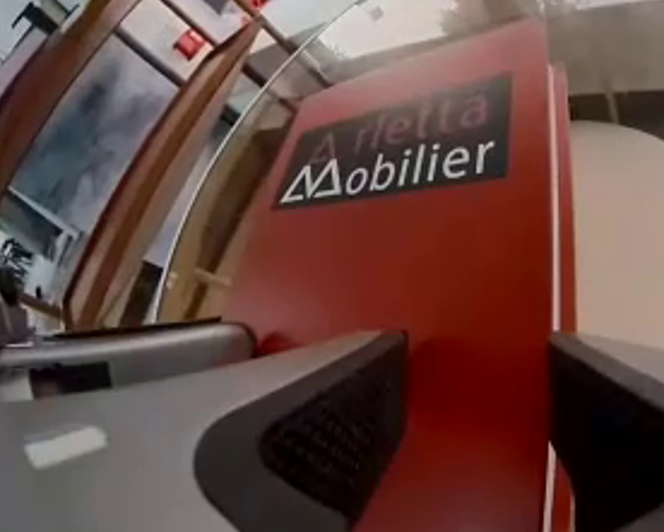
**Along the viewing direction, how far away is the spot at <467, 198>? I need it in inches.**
~4.3 inches

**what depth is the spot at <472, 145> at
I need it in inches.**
~4.4 inches

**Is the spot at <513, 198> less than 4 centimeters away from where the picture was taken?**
no

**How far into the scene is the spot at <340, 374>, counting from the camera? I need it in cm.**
~8.4 centimeters

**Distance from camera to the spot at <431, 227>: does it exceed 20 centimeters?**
no

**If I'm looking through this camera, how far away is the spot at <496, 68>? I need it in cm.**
~10.9 centimeters

